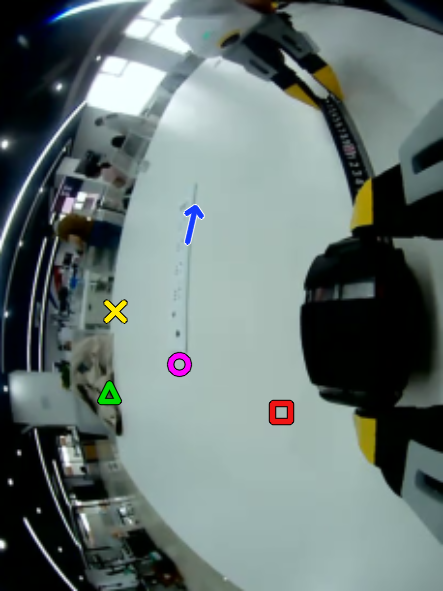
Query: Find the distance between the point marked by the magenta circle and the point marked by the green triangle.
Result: It's about 21.7 inches.
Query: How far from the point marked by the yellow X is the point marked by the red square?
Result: I'd say 28.5 inches.
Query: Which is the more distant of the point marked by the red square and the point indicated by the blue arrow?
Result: The point indicated by the blue arrow is deeper.
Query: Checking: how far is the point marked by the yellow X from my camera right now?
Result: Roughly 29.8 inches from the viewpoint.
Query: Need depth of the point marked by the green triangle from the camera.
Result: 27.4 inches.
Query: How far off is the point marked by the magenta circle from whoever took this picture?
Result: Roughly 13.0 inches.
